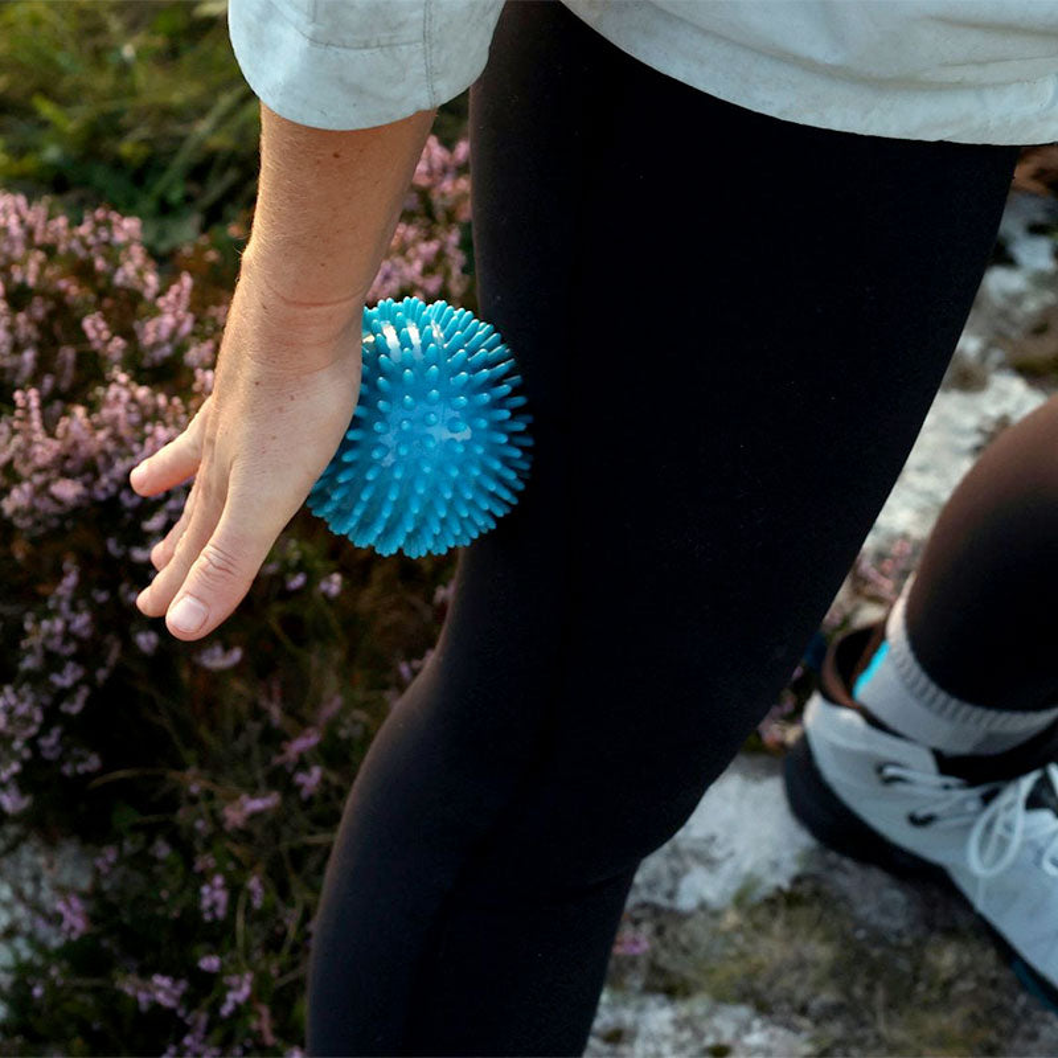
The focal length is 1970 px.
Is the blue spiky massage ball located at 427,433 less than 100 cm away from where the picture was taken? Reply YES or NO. YES
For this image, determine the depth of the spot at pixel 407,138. 66 cm
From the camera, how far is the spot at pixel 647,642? 76 cm
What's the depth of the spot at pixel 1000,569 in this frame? 102 cm
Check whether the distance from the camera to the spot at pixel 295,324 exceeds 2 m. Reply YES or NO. NO
